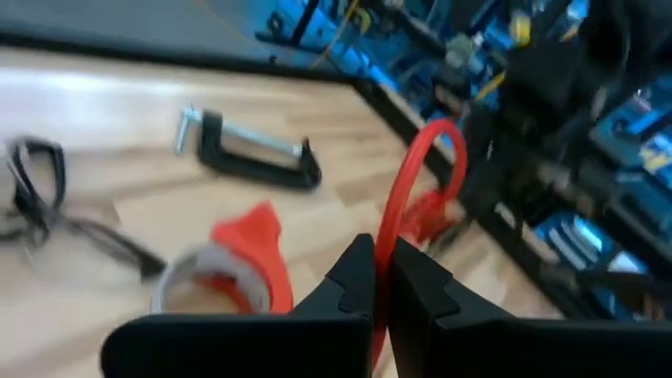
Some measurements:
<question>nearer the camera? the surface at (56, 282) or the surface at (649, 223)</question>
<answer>The surface at (56, 282).</answer>
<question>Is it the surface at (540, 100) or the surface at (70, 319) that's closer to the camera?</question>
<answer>The surface at (70, 319).</answer>
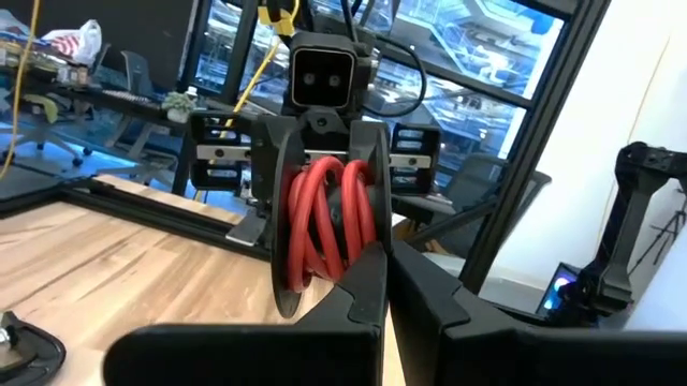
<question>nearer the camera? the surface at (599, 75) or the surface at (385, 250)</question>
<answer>The surface at (385, 250).</answer>
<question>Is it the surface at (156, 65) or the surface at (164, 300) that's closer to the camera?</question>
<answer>The surface at (164, 300).</answer>
